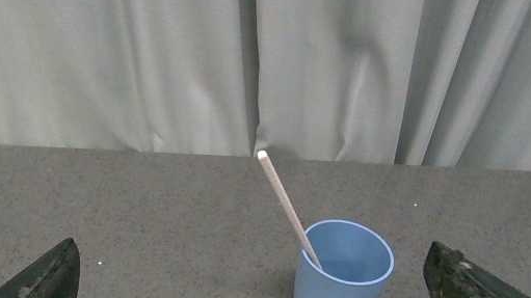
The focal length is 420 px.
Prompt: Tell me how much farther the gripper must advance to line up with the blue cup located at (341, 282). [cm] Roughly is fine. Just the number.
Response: 16

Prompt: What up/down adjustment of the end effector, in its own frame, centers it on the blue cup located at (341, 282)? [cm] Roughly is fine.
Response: down by 17

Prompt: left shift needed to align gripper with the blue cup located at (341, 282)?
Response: nope

